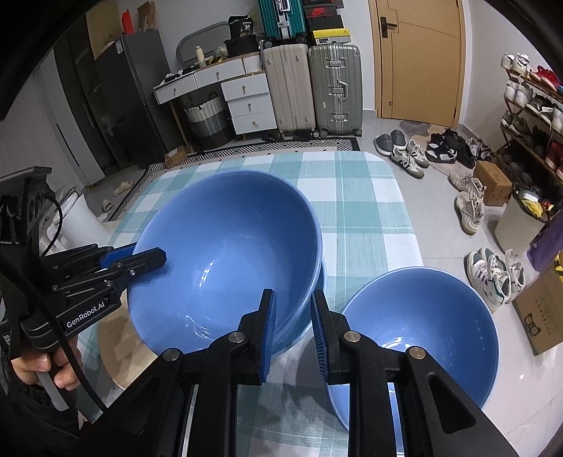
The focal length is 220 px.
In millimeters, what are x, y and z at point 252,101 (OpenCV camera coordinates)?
(-292, -1043, 1320)

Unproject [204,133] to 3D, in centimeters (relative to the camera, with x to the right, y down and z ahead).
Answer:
(-73.7, -92.5, 153.6)

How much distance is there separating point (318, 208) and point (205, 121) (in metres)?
1.621

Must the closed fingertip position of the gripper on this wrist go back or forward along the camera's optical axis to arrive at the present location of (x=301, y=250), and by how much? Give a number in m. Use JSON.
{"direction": "forward", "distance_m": 0.039}

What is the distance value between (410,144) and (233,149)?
1347 mm

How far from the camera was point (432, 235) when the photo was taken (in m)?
0.807

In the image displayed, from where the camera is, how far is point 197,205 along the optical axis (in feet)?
0.637

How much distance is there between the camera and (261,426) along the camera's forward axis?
0.168 m

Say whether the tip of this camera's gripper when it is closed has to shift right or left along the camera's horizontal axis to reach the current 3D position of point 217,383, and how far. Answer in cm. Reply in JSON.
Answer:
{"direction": "left", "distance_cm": 2.4}

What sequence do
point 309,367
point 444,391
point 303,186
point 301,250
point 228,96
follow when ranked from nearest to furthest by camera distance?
point 444,391 → point 301,250 → point 309,367 → point 303,186 → point 228,96

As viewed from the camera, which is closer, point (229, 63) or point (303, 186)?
point (303, 186)

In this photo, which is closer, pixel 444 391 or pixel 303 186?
pixel 444 391

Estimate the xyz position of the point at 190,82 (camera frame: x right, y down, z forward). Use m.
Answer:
(-0.774, -1.213, 1.153)

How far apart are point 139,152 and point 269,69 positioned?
1499mm

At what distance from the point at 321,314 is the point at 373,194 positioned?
329mm

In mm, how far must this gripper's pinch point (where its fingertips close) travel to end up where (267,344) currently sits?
51

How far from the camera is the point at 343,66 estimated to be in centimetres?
101.6

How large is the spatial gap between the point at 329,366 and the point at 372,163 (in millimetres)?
456

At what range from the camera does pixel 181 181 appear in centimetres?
51.5

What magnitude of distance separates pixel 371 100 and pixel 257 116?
3.526 ft

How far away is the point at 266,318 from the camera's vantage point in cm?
9.1

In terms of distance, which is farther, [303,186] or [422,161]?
[422,161]

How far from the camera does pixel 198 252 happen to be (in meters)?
0.207

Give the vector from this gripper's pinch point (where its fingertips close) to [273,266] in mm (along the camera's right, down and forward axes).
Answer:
(-18, -15, 68)

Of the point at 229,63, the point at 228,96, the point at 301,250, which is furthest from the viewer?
the point at 228,96

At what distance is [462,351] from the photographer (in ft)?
0.471

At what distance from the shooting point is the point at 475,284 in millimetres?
599
